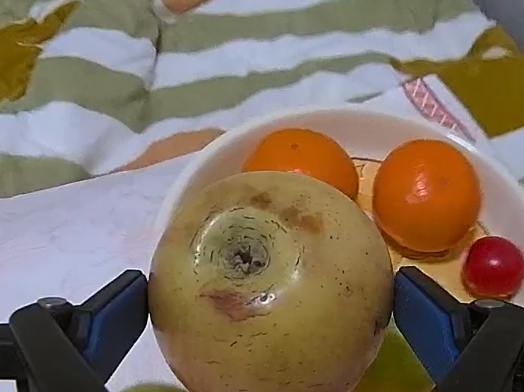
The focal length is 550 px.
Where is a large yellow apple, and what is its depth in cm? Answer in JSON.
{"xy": [273, 273], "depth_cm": 12.4}
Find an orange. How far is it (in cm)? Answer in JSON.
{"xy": [428, 197], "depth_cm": 26.0}
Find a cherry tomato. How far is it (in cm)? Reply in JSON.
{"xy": [493, 266], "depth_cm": 25.0}
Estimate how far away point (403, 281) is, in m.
0.136
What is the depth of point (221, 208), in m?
0.137
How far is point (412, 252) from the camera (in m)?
0.277
